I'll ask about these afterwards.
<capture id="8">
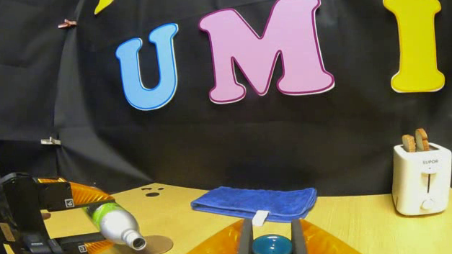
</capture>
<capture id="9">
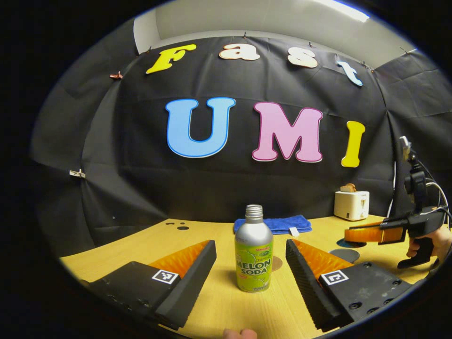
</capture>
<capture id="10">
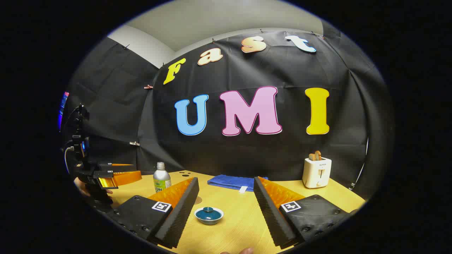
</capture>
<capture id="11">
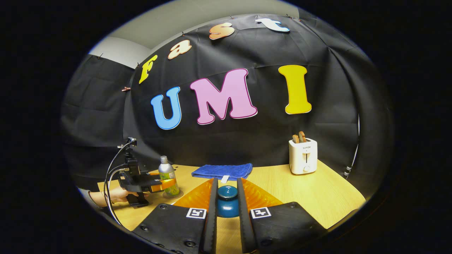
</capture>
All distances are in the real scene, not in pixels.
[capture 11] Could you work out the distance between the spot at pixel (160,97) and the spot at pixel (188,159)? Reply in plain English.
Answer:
Straight-line distance, the spot at pixel (160,97) to the spot at pixel (188,159): 25.4 inches.
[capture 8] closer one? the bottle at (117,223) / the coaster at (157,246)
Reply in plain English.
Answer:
Comparing how far the bottle at (117,223) and the coaster at (157,246) are from the camera, the nearer is the bottle.
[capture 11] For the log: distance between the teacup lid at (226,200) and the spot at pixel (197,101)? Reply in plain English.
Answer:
As the crow flies, the teacup lid at (226,200) to the spot at pixel (197,101) is 28.4 inches.
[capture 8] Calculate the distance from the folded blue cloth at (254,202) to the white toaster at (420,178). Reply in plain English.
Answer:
The folded blue cloth at (254,202) and the white toaster at (420,178) sit about 17.9 inches from each other.
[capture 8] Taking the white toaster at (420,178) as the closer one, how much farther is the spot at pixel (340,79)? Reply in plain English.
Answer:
Behind the white toaster at (420,178), at a greater camera distance, sits the spot at pixel (340,79), by 8.4 inches.
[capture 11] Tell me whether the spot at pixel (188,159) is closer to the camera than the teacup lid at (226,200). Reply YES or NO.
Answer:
NO
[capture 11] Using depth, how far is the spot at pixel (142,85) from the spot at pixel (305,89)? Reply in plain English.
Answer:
The Euclidean distance from the spot at pixel (142,85) to the spot at pixel (305,89) measures 59.3 inches.
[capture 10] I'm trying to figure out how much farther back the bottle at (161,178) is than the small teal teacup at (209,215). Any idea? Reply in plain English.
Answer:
Subtracting the depth of the small teal teacup at (209,215) from that of the bottle at (161,178) gives 4.4 inches.
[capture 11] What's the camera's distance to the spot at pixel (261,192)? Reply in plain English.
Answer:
The camera sees the spot at pixel (261,192) at a depth of 3.7 inches.
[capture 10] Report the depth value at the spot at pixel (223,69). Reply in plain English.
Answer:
The image puts the spot at pixel (223,69) at a depth of 32.8 inches.
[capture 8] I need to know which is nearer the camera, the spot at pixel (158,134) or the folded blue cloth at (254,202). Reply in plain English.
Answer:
Checking the spot at pixel (158,134) against the folded blue cloth at (254,202), the one with less depth is the folded blue cloth at (254,202).
